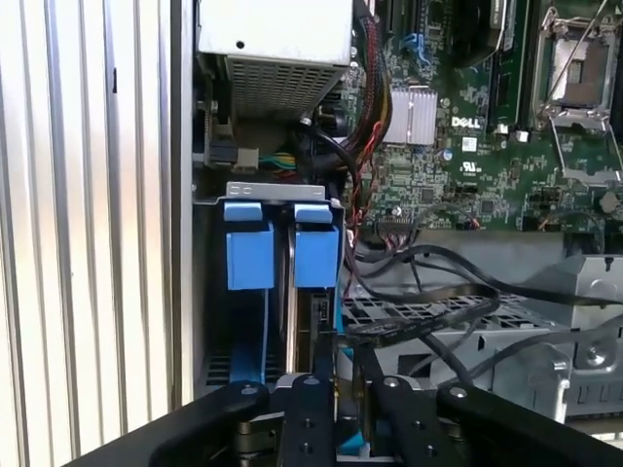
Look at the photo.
Roughly how far is the point at (x=21, y=219) from the point at (x=566, y=60) in the actual scene? A rough figure will do. Answer: 18 inches
Camera distance of the point at (x=592, y=23)? A rough figure will do. Answer: 13 inches
The point at (x=566, y=60) nearer to the lens than the point at (x=21, y=219)? Return a boolean. Answer: False
What's the range from the camera to the point at (x=260, y=191)? A rough figure will do. Answer: 7 inches
